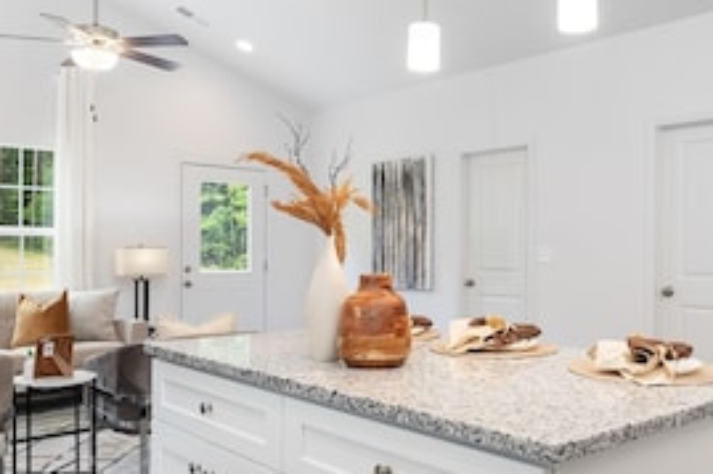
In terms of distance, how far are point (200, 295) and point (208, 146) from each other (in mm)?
1395

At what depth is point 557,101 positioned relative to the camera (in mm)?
5397

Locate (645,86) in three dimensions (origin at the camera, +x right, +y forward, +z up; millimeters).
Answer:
(1866, 4821, 963)

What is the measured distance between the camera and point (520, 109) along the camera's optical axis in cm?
569

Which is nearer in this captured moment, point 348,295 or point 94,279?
point 348,295

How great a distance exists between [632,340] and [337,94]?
5.89 m

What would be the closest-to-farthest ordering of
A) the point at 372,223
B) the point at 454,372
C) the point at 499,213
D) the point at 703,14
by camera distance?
the point at 454,372
the point at 703,14
the point at 499,213
the point at 372,223

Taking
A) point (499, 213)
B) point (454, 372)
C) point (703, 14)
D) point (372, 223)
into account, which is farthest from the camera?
point (372, 223)

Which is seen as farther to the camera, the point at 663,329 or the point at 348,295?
the point at 663,329

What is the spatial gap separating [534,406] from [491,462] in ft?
0.58

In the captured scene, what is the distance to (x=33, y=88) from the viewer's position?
671cm

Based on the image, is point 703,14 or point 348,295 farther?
point 703,14

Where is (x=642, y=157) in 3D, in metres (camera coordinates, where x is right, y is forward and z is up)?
(1.85, 4.81, 0.51)

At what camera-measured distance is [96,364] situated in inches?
156

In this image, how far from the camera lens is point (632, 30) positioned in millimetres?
4884

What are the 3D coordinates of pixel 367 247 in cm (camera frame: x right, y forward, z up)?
(13, 727, -11)

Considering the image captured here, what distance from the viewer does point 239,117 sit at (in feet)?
25.2

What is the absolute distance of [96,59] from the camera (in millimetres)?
4774

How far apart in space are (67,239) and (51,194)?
0.42 meters

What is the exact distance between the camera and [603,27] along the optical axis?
493 centimetres

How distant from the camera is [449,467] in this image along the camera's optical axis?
51.8 inches

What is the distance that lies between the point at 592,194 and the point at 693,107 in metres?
0.89

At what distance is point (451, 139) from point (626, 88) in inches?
67.0
